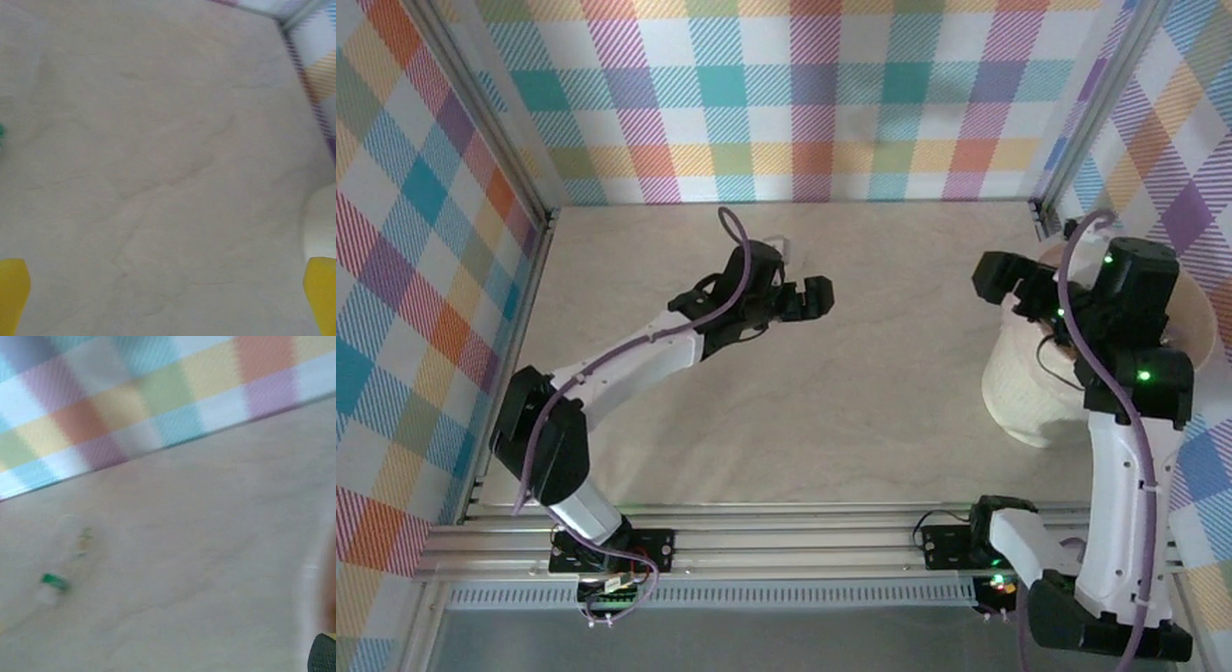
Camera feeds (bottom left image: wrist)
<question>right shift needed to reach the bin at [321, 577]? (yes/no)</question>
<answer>yes</answer>
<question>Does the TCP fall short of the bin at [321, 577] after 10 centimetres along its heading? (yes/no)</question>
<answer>no</answer>
